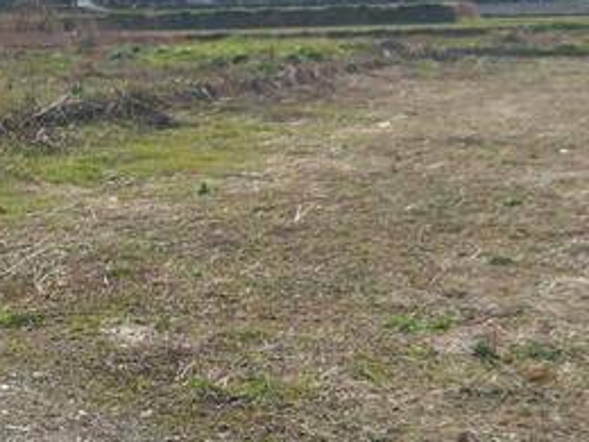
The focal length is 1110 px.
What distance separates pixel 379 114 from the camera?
54.5ft

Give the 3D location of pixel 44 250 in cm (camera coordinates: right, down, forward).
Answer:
(-169, 20, 735)

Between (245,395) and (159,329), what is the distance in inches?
42.1

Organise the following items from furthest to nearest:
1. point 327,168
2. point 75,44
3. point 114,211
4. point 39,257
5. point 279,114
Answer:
point 75,44 > point 279,114 > point 327,168 > point 114,211 > point 39,257

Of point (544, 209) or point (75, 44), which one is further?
point (75, 44)

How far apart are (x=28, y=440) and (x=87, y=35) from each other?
27292 millimetres

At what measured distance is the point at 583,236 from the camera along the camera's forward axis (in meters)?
8.15

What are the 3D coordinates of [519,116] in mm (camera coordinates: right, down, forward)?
(3208, -1504, 16183)

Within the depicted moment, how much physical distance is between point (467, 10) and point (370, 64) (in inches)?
759

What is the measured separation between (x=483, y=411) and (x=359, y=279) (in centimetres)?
225

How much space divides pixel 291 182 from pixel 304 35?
24.1 metres

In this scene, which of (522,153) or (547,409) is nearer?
(547,409)

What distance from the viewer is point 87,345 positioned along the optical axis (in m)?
5.42

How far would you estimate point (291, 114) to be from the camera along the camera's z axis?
1642 centimetres

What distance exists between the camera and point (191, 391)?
15.8ft

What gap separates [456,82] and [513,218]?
14041 millimetres

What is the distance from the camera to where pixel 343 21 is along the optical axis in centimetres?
4093

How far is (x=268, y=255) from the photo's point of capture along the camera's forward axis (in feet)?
24.3

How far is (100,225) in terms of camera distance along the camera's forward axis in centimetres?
825

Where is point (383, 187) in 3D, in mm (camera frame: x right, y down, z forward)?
(803, -313, 10172)

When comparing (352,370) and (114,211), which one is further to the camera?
(114,211)

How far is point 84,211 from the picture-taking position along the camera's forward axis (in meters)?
8.80

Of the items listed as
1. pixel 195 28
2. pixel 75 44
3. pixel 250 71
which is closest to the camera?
pixel 250 71
